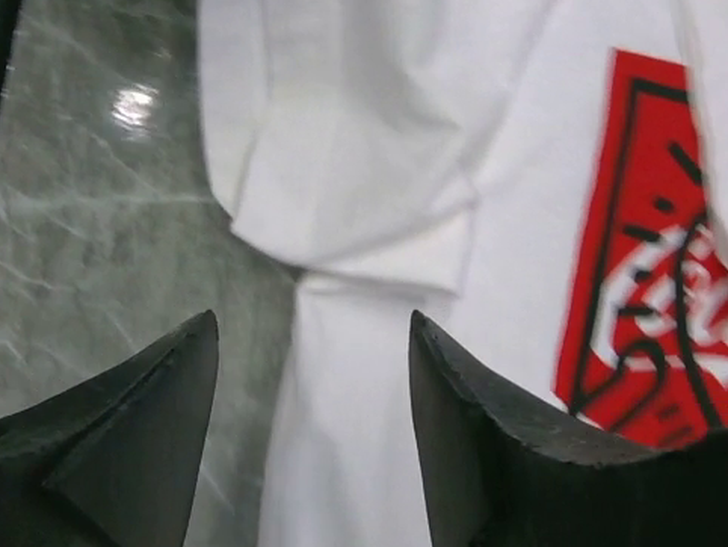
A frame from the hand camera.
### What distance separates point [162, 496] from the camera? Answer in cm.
The camera is 10.2cm from point [162, 496].

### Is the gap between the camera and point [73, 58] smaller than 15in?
Yes

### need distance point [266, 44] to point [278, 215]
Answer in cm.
approx 6.9cm

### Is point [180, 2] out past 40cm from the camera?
No

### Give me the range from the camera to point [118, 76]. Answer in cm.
Close to 22.3cm.

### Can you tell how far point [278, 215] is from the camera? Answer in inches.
Looks like 8.5in.

